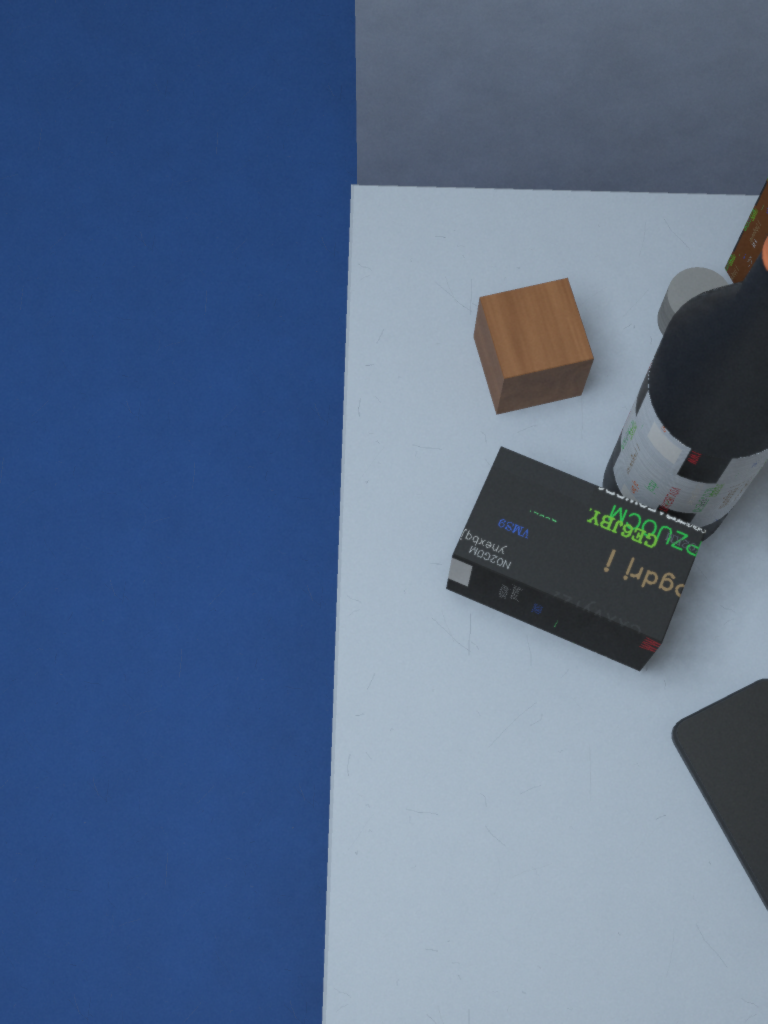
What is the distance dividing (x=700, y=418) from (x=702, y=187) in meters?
0.974

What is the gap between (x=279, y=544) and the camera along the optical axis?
1674 millimetres

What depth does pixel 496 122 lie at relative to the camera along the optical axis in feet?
4.871

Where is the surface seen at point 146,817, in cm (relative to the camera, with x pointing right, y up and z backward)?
(-25.5, -32.8, -157.2)

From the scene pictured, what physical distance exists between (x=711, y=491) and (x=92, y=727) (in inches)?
39.44

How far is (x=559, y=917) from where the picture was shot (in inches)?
31.22

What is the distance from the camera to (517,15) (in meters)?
1.326

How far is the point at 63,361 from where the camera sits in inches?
68.72

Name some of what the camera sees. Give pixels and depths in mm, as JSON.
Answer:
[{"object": "cube", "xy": [532, 345], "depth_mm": 845}]

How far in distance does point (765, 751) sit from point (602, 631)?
0.117 meters

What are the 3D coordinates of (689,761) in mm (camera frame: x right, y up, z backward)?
(170, -139, -814)

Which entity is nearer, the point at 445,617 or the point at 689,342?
the point at 689,342

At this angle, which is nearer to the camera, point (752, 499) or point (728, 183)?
point (752, 499)

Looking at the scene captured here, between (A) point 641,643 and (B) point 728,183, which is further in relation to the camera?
(B) point 728,183

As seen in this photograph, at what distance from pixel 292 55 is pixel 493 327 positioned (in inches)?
45.77

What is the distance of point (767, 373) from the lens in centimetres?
65.9

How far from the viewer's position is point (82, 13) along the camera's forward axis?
1908mm

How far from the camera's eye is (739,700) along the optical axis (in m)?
0.825
